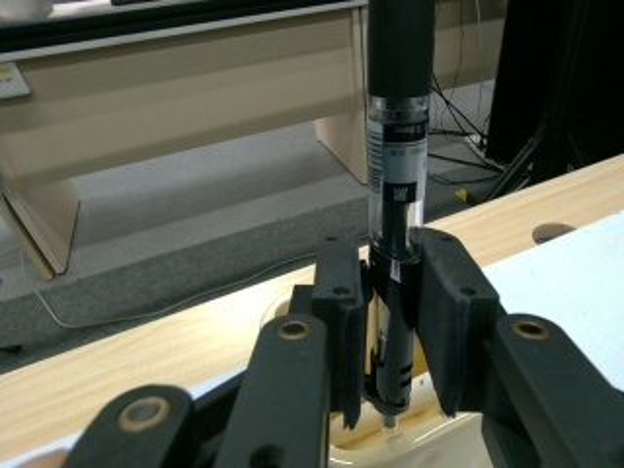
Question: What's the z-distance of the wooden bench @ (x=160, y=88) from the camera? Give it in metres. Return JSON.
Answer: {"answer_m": 1.4}

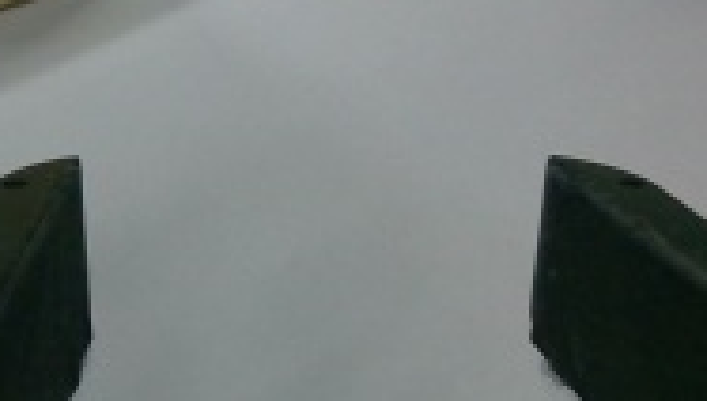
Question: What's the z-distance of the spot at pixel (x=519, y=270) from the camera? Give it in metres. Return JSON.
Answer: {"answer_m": 0.2}

